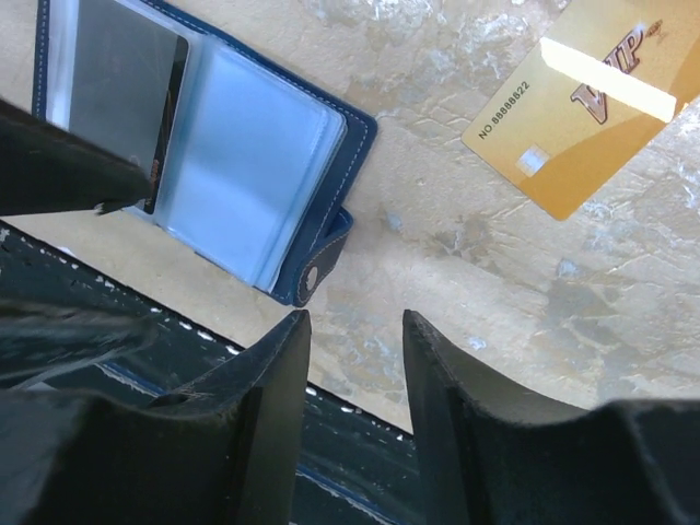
**Packing a shelf left to right in the order shown in the photo, does the amber credit card at pixel 614,70 go in before or after the wallet?**
After.

**Which way could the amber credit card at pixel 614,70 slide in the image and risk hitting the wallet, left or right?**
Left.

